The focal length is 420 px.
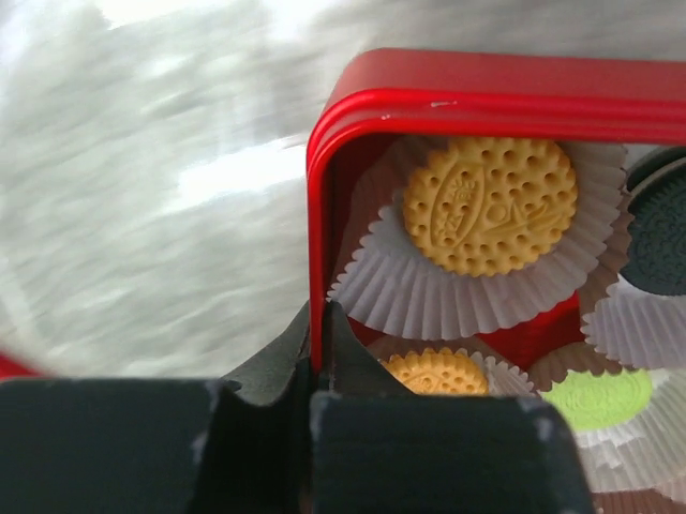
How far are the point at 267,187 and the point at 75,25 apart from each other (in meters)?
0.070

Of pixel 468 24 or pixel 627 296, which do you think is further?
pixel 627 296

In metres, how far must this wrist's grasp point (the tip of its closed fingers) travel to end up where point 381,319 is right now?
0.022

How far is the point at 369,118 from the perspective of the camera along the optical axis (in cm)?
7.3

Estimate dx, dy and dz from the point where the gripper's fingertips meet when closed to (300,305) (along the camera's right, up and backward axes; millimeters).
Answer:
(-10, -1, -19)

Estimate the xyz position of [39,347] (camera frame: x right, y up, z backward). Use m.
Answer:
(-0.145, -0.042, -0.199)

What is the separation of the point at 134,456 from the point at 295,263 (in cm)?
12.8

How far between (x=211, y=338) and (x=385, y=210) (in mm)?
105

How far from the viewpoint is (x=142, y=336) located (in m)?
0.188

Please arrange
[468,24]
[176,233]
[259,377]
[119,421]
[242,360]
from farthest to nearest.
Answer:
[242,360], [176,233], [468,24], [259,377], [119,421]

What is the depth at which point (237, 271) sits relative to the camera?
16.2cm

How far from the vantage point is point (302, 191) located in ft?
0.461

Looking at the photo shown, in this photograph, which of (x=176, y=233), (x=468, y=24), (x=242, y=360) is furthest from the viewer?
(x=242, y=360)

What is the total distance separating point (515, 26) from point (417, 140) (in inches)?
1.48

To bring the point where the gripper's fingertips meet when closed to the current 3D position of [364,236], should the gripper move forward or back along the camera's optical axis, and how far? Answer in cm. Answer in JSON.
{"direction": "back", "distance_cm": 2.5}

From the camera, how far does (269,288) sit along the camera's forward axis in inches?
6.50

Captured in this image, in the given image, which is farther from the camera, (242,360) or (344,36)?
(242,360)

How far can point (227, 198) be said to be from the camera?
0.474 ft

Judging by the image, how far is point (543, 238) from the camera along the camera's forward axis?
12.3 centimetres

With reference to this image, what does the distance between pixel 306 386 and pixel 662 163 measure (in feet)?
0.382

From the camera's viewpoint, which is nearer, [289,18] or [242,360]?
[289,18]

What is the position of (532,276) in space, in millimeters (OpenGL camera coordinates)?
(60, -5, -132)

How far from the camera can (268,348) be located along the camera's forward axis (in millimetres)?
99

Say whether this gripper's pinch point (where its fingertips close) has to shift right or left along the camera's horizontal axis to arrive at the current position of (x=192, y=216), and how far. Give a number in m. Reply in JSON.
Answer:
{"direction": "left", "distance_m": 0.048}

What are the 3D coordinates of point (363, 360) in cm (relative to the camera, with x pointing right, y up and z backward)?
(0.5, -2.2, -9.1)

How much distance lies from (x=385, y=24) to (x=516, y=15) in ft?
0.110

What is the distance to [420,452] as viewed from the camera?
0.031 metres
